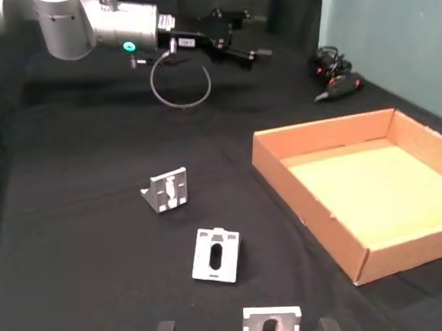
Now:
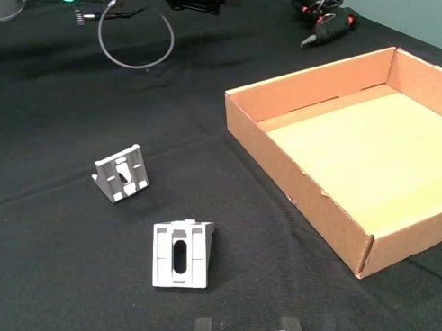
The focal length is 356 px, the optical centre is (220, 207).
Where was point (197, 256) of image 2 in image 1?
[230, 257]
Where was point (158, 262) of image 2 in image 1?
[199, 259]
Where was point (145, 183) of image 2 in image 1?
[184, 200]
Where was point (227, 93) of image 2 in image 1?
[255, 133]
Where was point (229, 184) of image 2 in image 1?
[253, 207]
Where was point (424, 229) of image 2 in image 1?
[408, 249]
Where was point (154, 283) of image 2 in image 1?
[194, 276]
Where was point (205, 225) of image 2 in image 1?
[238, 233]
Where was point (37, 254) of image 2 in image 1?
[96, 247]
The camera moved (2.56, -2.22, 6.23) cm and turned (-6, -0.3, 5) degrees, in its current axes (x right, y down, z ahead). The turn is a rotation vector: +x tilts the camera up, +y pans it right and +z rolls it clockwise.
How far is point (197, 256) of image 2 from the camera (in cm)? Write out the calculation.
In image 1: (230, 257)
Lens distortion: small
With the camera's turn undone = (230, 257) rotated by (6, 0.3, -5) degrees = (234, 218)
Parallax in y = 218 - 256 = -38 px
Pixels from centre = 218 - 207 = 11 px
Depth = (focal length · move down - pixels from centre · move ahead) / parallax = (356 · (-2.22) - 11 · 6.23) / (-38) = (-790.32 - 68.53) / (-38) = -858.85 / (-38) = 22.6 cm
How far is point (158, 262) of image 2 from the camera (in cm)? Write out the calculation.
In image 1: (199, 259)
Lens distortion: small
With the camera's turn undone = (199, 259) rotated by (6, 0.3, -5) degrees = (204, 223)
Parallax in x = 204 - 158 = 46 px
Pixels from centre = 204 - 220 = -16 px
Depth = (focal length · move right - pixels from centre · move ahead) / parallax = (356 · 2.56 - (-16) · 6.23) / 46 = (911.36 - (-99.68)) / 46 = 1011.04 / 46 = 22.0 cm
